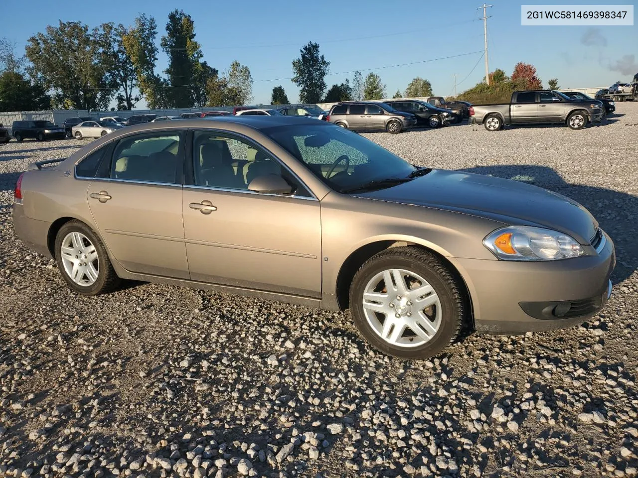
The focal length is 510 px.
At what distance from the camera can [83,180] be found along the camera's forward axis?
470cm

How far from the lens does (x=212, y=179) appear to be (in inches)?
162

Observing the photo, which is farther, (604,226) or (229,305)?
(604,226)

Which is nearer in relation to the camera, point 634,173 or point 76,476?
point 76,476

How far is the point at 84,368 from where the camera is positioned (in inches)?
139

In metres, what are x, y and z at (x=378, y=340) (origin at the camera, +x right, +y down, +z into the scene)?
(0.41, 0.70, 3.50)

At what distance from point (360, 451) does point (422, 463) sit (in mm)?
311

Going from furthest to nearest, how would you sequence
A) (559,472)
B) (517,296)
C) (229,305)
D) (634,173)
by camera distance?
(634,173) → (229,305) → (517,296) → (559,472)

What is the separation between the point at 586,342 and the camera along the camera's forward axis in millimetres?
3537

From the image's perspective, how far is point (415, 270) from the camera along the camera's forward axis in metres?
3.29

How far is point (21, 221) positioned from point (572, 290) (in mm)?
5049

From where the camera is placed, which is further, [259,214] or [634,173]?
[634,173]

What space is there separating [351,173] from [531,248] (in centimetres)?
148

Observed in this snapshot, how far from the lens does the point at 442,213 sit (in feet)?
10.9

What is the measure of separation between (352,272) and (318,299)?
0.32m

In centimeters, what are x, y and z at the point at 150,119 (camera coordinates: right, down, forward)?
(-1220, -869, 3681)

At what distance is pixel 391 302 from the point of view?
345 cm

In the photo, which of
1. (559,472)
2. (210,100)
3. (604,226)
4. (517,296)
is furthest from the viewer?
(210,100)

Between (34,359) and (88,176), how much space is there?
177 centimetres

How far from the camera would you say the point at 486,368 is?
129 inches

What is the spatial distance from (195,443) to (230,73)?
79503 millimetres

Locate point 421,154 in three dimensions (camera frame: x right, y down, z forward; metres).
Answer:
(3.08, -2.54, 15.17)

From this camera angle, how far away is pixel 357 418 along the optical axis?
2.84 metres
